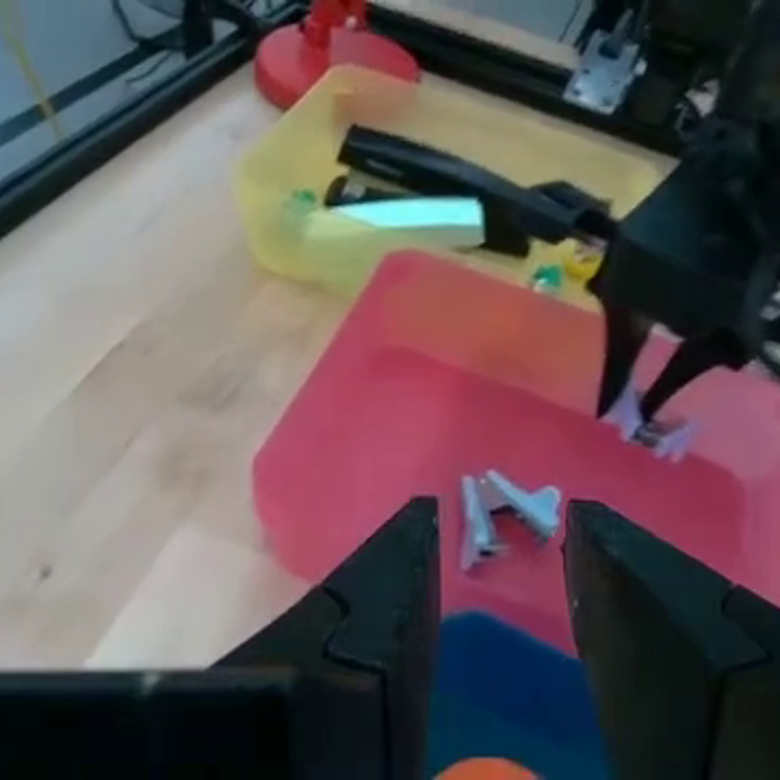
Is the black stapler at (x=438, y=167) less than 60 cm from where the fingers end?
yep
